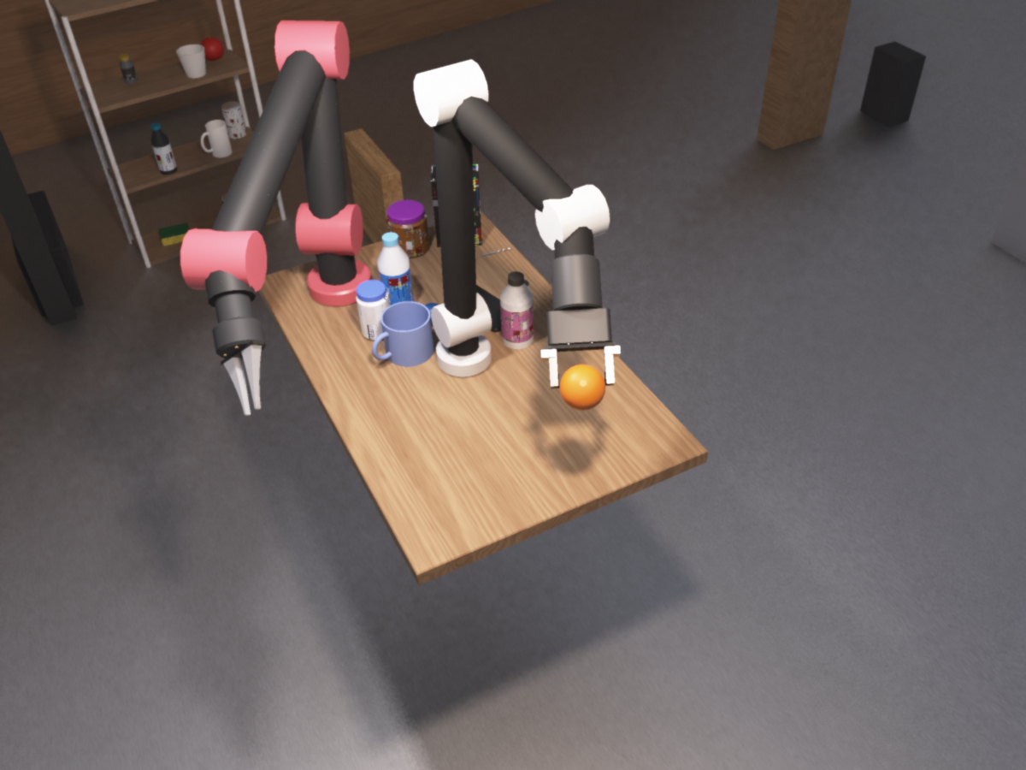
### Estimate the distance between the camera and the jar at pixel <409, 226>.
6.6ft

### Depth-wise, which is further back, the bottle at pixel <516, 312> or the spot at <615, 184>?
The spot at <615, 184>

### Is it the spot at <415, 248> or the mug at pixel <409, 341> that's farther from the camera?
The spot at <415, 248>

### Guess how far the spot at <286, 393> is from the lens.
9.6ft

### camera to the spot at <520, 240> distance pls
11.6ft

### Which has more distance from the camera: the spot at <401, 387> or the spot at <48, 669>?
The spot at <48, 669>

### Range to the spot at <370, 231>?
11.6ft

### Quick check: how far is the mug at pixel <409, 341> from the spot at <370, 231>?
6.1ft

